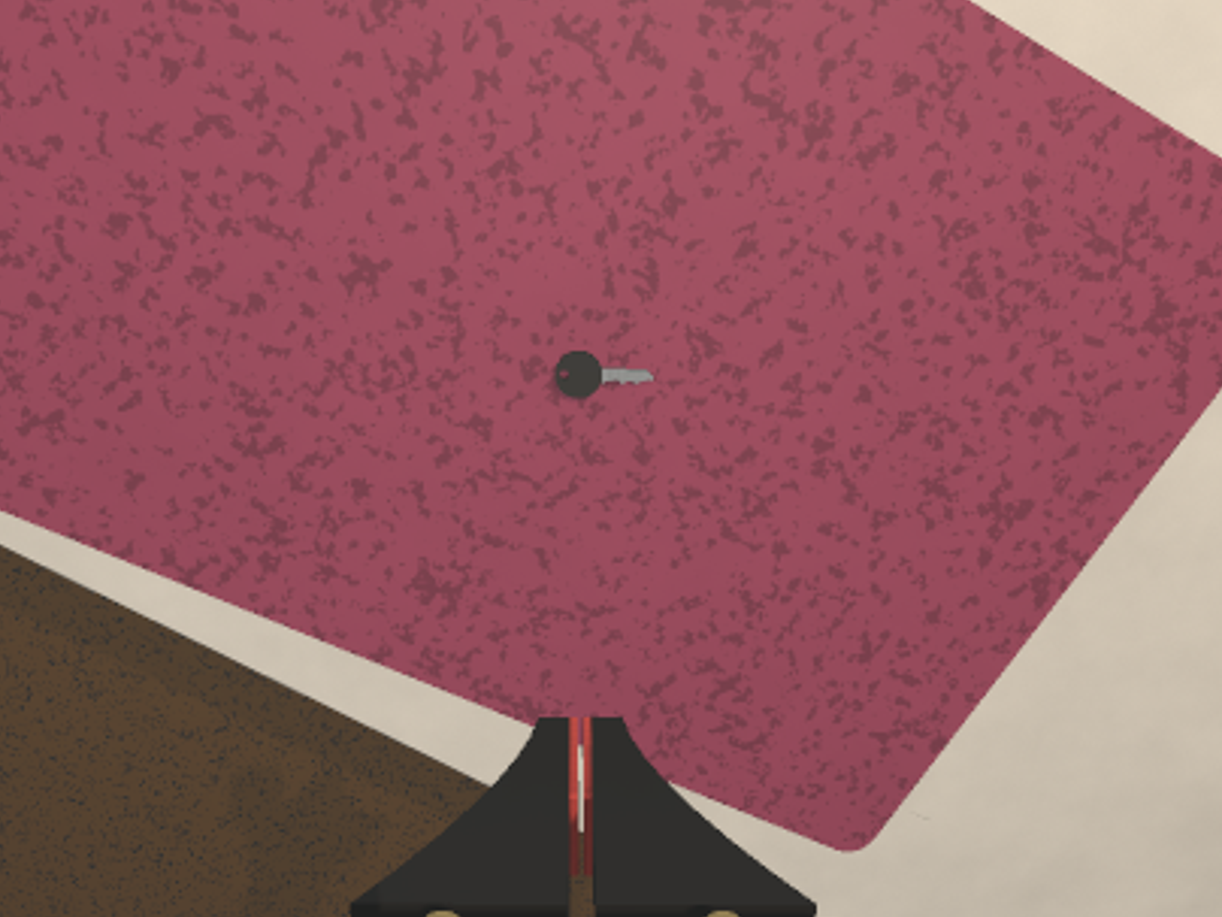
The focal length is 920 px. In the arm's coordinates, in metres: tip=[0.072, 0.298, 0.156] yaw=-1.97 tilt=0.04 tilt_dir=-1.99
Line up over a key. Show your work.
Key: at (591, 373)
Where the gripper would land: (552, 381)
Offset right in the image ≈ 0.017 m
Offset up in the image ≈ 0.004 m
Image right, in the arm's axes = (cos(yaw), sin(yaw)) = (cos(-1.97), sin(-1.97)) = (-0.389, -0.921)
Image up, in the arm's axes = (-sin(yaw), cos(yaw)) = (0.921, -0.389)
Move = offset right * image right + offset up * image up = 0.017 * (-0.389, -0.921) + 0.004 * (0.921, -0.389) = (-0.003, -0.017) m
Goal = tip + move = (0.072, 0.298) + (-0.003, -0.017) = (0.069, 0.281) m
Distance to move = sqrt((-0.003)^2 + (-0.017)^2) = 0.017 m
Lined up before the move (within 0.02 m)? 0.017 < 0.02, so yes
